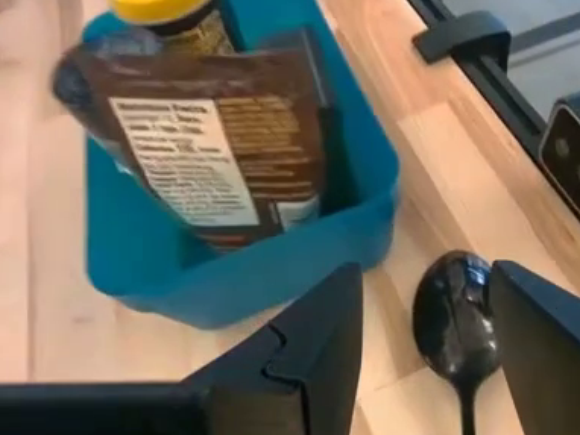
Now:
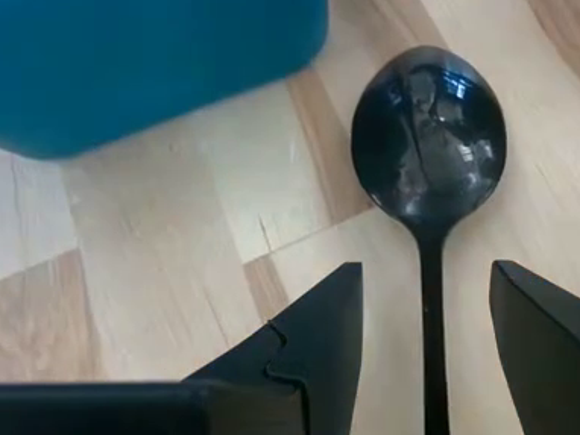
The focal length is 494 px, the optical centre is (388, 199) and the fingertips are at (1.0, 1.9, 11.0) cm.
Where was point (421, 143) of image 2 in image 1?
[457, 317]
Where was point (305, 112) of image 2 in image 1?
[378, 297]
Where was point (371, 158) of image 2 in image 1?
[426, 330]
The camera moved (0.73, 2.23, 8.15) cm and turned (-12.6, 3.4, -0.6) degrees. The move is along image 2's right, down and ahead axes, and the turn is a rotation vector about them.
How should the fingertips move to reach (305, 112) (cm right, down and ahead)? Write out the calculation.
In image 1: (378, 297)
Lens distortion: small
With the camera's turn undone = (378, 297) rotated by (12.6, -3.4, 0.6) degrees = (349, 187)
Parallax in y = 187 - 112 = 75 px
Pixels from centre = 187 - 199 = -12 px
Depth = (focal length * move down - pixels from centre * move ahead) / parallax = (494 * 2.23 - (-12) * 8.15) / 75 = (1101.62 - (-97.8)) / 75 = 1199.42 / 75 = 16.0 cm
Right of the camera = (x - centre x) * depth / focal length = (305 - 388) * 16.0 / 494 = -2.7 cm
Down from the camera = (y - centre y) * depth / focal length = (112 - 199) * 16.0 / 494 = -2.8 cm
Offset = (right, down, depth) - fingertips = (-2.7, -2.8, 16.0) - (1.0, 1.9, 11.0) = (-3.7, -4.7, 5.0) cm
Between the fingers? no
